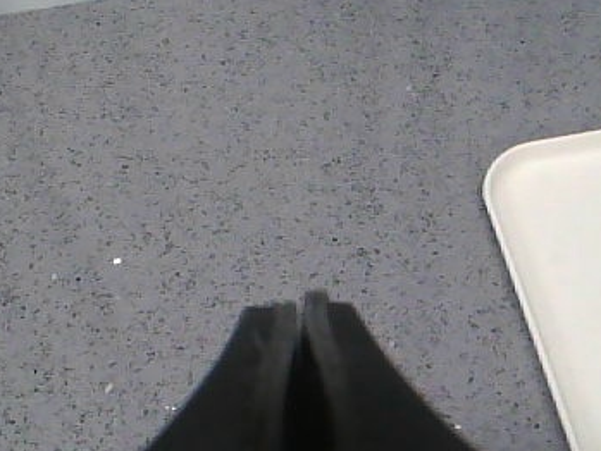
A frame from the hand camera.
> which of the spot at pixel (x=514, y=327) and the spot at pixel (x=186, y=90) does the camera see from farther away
The spot at pixel (x=186, y=90).
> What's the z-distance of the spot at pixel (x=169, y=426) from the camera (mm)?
Around 86 mm.
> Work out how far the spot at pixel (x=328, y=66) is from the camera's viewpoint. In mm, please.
Around 540 mm.
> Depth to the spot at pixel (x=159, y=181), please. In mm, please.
Around 502 mm.
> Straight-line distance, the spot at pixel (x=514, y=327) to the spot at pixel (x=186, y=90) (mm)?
Around 254 mm.
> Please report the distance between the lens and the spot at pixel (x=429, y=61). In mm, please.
Around 533 mm.
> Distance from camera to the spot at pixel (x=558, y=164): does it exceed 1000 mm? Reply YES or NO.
NO.
